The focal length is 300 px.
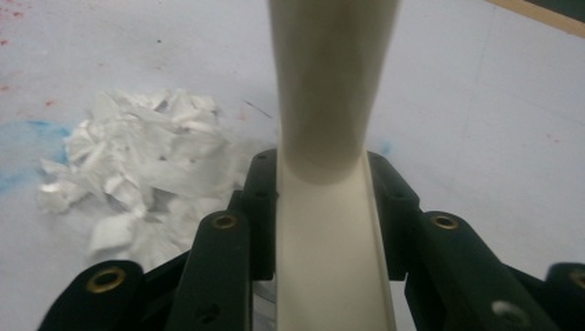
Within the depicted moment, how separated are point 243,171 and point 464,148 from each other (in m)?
0.152

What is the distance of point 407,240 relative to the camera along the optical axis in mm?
77

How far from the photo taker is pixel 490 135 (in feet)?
0.714

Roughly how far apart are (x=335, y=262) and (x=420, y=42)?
10.34 inches

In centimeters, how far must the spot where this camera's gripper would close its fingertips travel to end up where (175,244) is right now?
6.6

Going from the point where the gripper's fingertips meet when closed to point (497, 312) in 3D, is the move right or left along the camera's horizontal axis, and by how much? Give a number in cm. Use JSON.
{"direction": "right", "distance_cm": 2.4}

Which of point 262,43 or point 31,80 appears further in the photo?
point 262,43

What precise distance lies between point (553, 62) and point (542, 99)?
68 mm

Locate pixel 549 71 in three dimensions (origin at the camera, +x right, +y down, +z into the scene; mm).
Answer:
(239, -87, 276)

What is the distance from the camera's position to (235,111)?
19.6 cm

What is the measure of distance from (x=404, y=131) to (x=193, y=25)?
182 mm

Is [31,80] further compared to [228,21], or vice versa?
[228,21]

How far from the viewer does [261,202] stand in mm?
79

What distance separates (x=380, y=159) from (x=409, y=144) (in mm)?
114

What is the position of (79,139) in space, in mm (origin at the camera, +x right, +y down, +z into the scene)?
(-120, -14, 168)

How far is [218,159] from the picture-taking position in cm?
17.0

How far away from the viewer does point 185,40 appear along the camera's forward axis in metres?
0.227

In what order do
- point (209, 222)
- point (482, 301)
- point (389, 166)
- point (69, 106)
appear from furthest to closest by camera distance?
point (69, 106)
point (389, 166)
point (209, 222)
point (482, 301)

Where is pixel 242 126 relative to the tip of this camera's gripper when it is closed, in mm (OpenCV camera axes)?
(-40, -31, 77)

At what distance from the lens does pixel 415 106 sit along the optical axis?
0.730ft

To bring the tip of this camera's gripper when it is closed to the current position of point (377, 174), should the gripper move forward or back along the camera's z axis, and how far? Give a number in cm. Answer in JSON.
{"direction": "back", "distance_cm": 2.1}

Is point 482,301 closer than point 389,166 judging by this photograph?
Yes

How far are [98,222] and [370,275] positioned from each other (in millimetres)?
135

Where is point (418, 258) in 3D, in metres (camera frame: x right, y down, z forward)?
(0.030, 0.022, 0.071)

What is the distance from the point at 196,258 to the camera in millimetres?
60

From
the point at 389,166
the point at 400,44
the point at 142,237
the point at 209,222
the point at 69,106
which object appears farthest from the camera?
the point at 400,44

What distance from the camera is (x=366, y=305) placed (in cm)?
6.7
